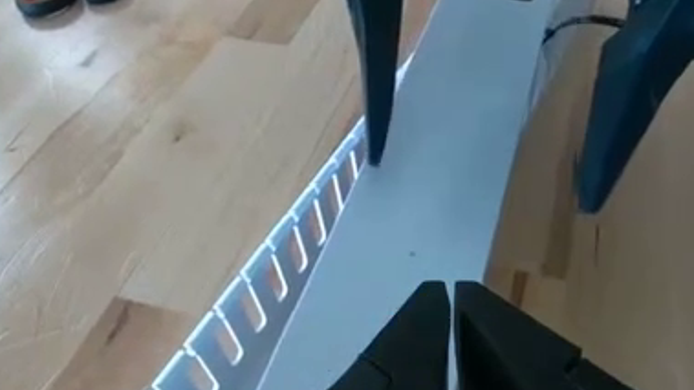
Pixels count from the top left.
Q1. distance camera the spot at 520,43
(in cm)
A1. 22.0 centimetres

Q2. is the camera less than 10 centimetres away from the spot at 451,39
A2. no

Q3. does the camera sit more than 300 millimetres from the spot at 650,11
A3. no

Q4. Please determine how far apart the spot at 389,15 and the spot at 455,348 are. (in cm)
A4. 12.0 centimetres

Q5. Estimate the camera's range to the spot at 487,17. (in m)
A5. 0.234 metres

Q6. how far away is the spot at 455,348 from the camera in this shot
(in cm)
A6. 9.5 centimetres

